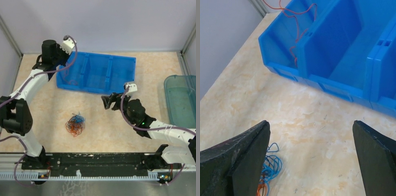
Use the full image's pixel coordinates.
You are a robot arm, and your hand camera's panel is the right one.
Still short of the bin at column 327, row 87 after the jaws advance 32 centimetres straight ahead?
No.

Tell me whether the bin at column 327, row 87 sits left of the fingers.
No.

